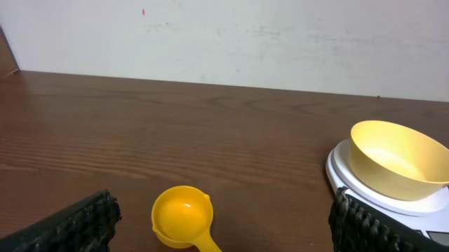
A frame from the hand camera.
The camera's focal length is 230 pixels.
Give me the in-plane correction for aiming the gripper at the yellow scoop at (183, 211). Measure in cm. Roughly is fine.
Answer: 5 to the left, 13 down
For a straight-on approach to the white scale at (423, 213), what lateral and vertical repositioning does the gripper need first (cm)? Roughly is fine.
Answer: 23 to the right, 14 down
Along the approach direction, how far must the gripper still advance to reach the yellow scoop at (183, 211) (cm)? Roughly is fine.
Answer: 12
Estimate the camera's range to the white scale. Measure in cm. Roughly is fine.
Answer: 27
